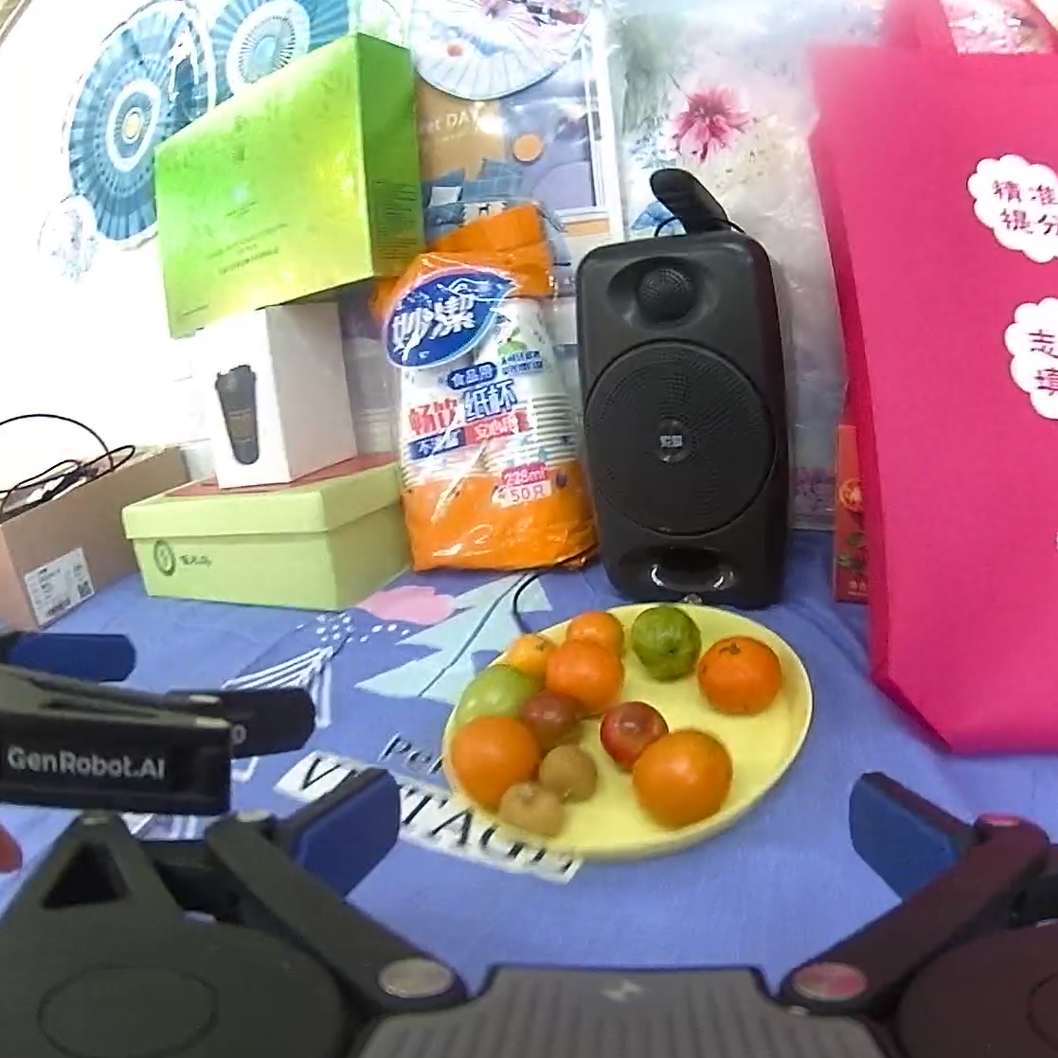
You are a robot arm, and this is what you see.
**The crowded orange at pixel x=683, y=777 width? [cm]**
4.6 centimetres

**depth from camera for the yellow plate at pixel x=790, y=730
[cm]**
34.6 centimetres

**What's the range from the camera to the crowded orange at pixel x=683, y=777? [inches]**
11.7 inches

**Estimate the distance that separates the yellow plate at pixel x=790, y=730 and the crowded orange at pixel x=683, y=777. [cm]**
7.7 centimetres

